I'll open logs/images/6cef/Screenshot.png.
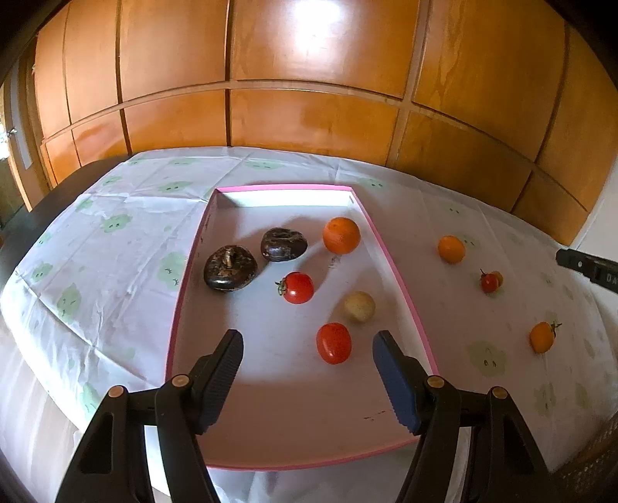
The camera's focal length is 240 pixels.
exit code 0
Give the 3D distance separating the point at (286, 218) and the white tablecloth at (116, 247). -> Just about 235 mm.
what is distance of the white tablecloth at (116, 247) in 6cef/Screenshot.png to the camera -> I'd say 238 mm.
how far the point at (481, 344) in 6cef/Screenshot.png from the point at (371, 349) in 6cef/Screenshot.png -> Close to 137 mm.
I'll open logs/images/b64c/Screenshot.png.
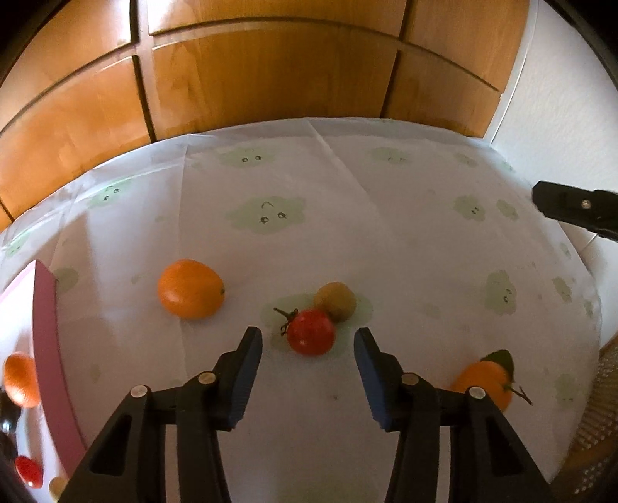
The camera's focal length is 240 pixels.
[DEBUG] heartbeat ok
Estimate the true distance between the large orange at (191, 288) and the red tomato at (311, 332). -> It comes to 66 mm.
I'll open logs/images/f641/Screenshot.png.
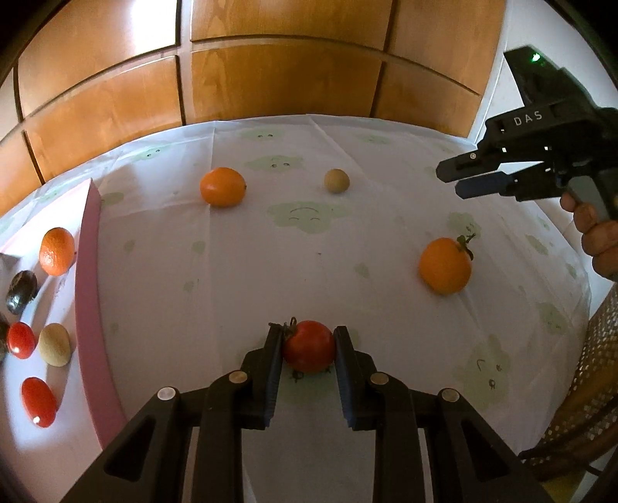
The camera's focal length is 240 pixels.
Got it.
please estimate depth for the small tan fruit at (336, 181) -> About 206 mm from the camera.
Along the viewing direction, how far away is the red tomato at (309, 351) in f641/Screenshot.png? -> The red tomato at (309, 351) in f641/Screenshot.png sits about 101 mm away.
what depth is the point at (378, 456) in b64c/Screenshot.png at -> Approximately 96 mm.
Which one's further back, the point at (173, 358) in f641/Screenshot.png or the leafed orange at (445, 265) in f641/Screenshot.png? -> I'd go with the leafed orange at (445, 265) in f641/Screenshot.png.
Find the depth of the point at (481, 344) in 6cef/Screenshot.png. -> It's roughly 197 mm from the lens.
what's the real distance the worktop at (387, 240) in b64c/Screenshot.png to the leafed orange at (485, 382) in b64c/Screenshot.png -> About 128 mm.
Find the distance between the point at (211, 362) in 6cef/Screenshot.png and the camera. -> The depth is 83 mm.
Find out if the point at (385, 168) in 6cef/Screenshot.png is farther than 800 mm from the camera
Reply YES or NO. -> NO.
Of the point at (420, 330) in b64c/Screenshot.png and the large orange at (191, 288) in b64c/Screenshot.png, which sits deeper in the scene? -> The point at (420, 330) in b64c/Screenshot.png is further.
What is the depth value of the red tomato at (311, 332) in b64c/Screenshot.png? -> Somewhere near 116 mm.
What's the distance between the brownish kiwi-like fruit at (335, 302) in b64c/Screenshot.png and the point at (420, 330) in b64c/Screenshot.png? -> Straight line: 65 mm.
